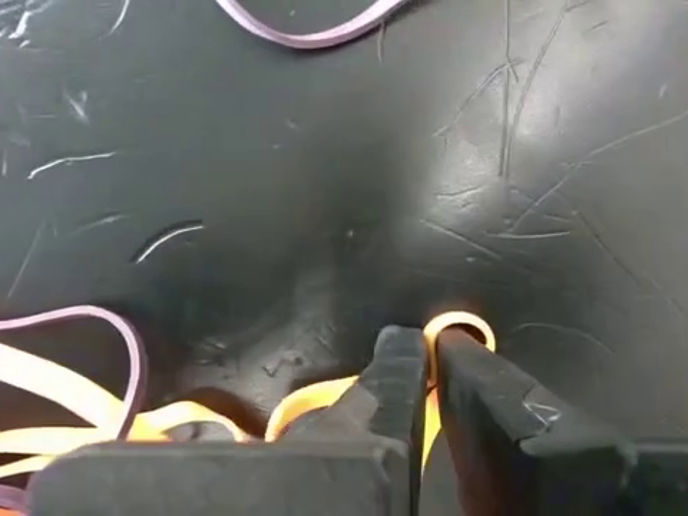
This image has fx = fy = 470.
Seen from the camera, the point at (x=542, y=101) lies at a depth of 9.0 cm.
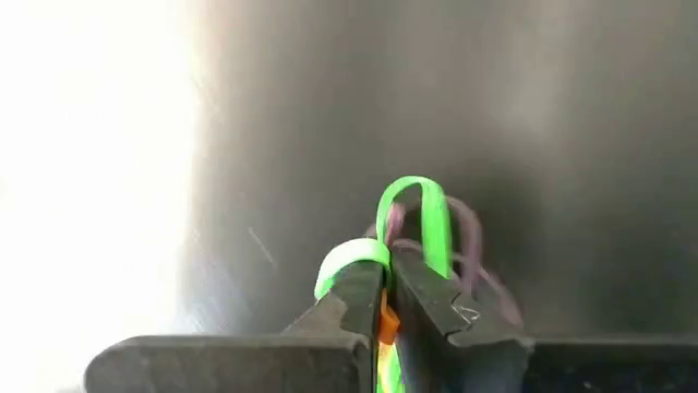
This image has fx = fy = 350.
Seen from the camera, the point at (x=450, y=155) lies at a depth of 11.9 cm.
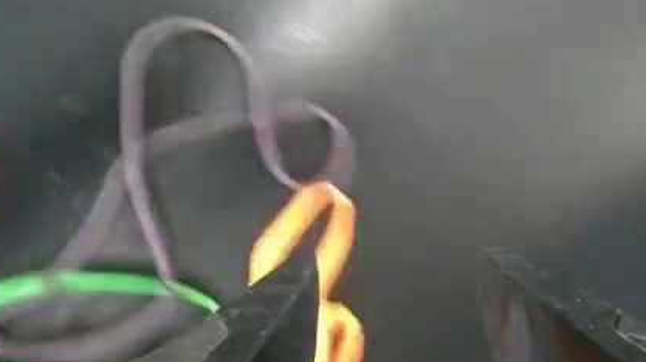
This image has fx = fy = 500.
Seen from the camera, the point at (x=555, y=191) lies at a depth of 17.5 cm.
